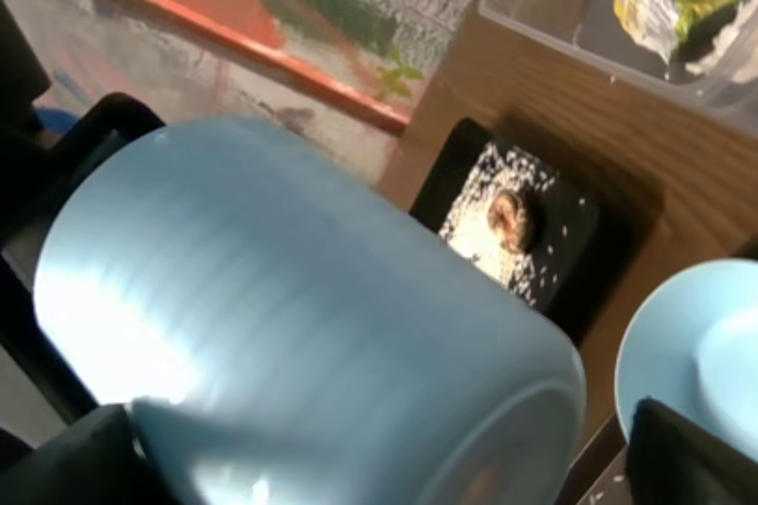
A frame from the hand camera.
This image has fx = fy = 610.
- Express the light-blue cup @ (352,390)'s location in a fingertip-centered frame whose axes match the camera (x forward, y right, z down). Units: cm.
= -1.3, -0.4, -1.3
